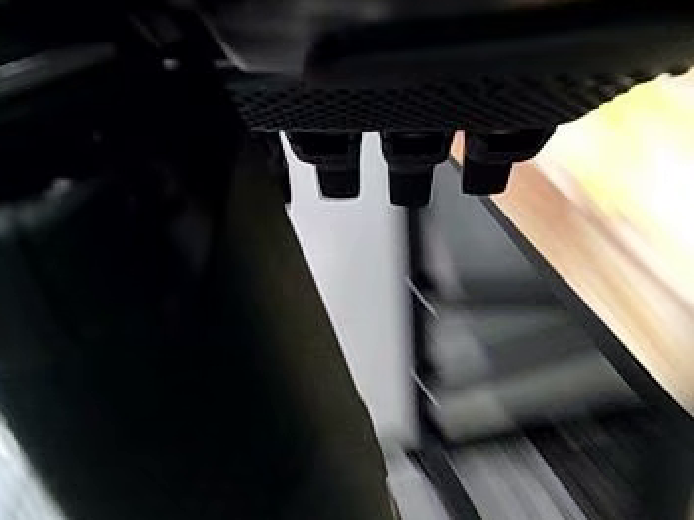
State how much farther from the camera the surface at (528, 125) is than the surface at (265, 169). Measure in cm. Answer: 2.2 cm
What's the z-distance of the surface at (317, 390) from the camera? Measure in cm. Answer: 6.8 cm
Determine whether the surface at (356, 115) is located at a distance greater than 3.5 cm from the camera. Answer: yes
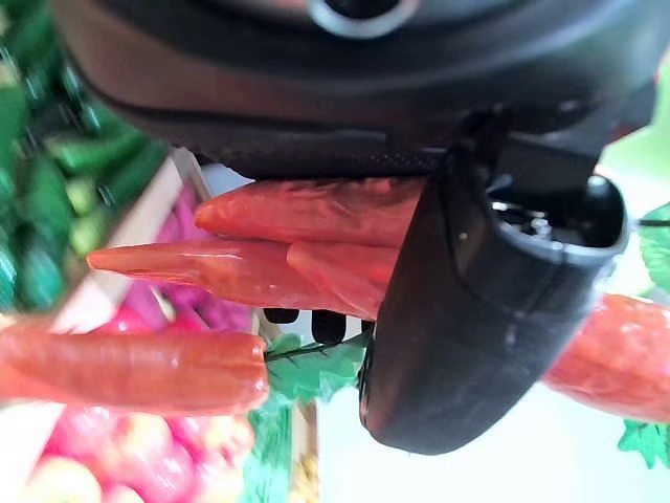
State how much farther from the camera the surface at (611, 318) is than the surface at (218, 22). Measure in cm. Answer: 6.1 cm
What's the z-distance of the surface at (601, 406) from the camera? Measure in cm. Answer: 10.7 cm
Determine whether the surface at (520, 186) is located at a distance greater than 10 cm from the camera. Answer: no
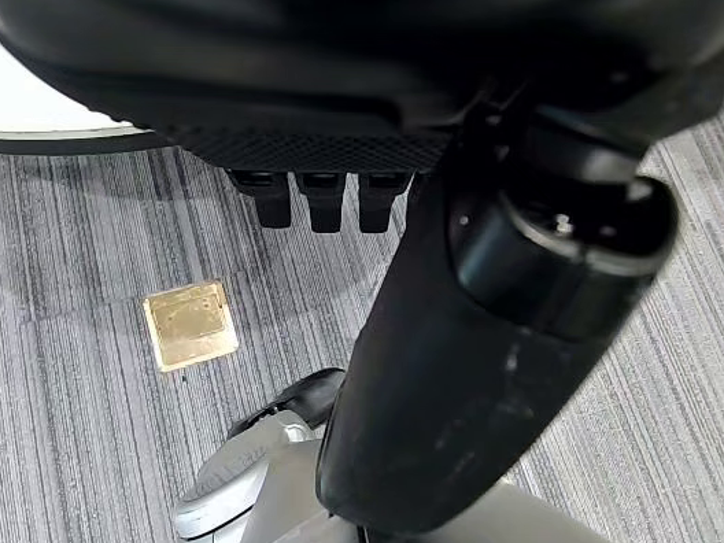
State how much farther from the camera the surface at (10, 70) is than the surface at (409, 139). Measure in cm. Answer: 22.4 cm
What's the z-distance of the surface at (460, 498) from the camera? Measure in cm. Answer: 7.4 cm
Determine whether the surface at (311, 362) is located at a distance greater than 30 cm from the camera. Answer: yes
